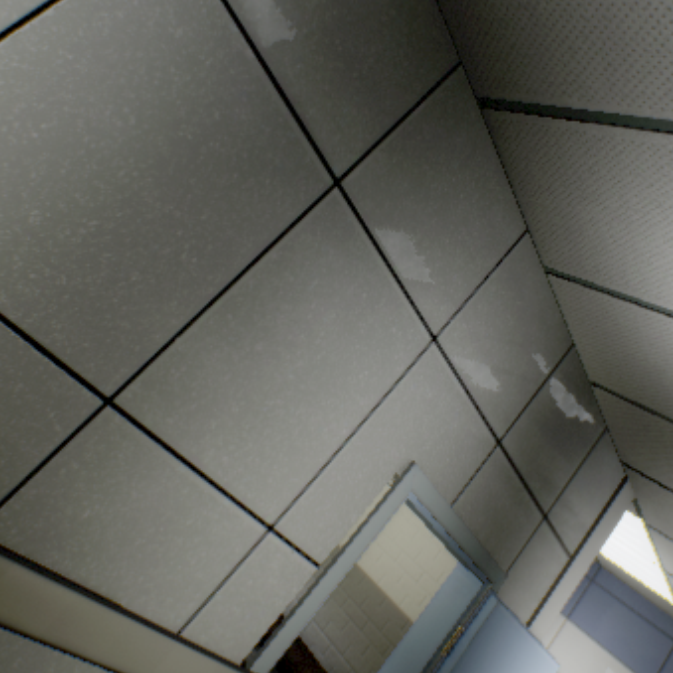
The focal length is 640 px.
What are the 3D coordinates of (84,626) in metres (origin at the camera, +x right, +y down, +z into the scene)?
(-0.77, 0.88, 2.21)

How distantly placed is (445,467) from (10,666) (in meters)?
1.85

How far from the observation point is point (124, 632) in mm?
2308

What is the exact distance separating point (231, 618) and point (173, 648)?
0.84ft

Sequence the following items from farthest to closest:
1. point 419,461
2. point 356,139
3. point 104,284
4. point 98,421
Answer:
point 419,461, point 356,139, point 98,421, point 104,284

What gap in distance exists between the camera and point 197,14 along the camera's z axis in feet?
5.55

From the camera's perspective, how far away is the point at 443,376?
2904 millimetres

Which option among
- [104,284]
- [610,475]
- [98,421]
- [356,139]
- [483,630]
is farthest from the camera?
[610,475]

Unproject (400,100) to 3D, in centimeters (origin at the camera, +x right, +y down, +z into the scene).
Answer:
(23, -86, 219)

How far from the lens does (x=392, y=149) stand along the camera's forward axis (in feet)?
7.39

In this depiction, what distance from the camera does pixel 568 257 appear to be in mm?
2784

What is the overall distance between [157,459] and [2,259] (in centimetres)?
82

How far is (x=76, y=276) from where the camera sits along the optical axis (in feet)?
5.91

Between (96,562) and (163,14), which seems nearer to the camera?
(163,14)

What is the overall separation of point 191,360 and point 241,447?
1.40 feet

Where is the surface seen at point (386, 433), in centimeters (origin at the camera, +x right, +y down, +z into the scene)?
(23, 40, 281)

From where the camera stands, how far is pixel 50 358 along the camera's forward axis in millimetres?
1852

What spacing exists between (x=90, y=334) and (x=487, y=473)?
226cm

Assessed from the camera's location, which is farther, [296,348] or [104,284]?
[296,348]

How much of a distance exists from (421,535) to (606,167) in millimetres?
3669

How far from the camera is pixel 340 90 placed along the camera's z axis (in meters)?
2.03

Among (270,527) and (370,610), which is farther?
(370,610)

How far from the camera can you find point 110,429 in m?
2.04
